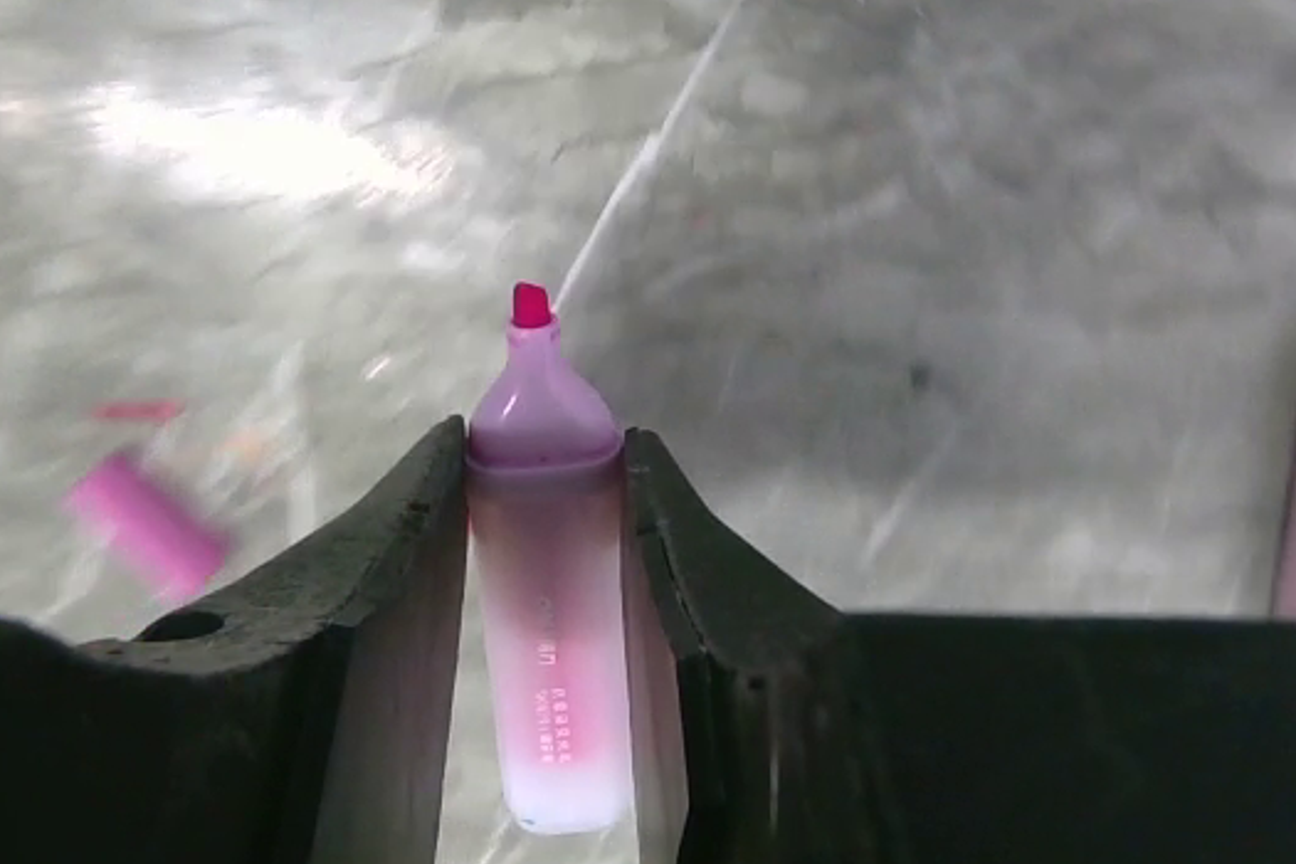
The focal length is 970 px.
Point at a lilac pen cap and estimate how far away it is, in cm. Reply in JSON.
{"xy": [151, 529], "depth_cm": 18.6}
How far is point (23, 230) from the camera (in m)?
0.169
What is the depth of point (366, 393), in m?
0.179
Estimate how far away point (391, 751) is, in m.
0.085
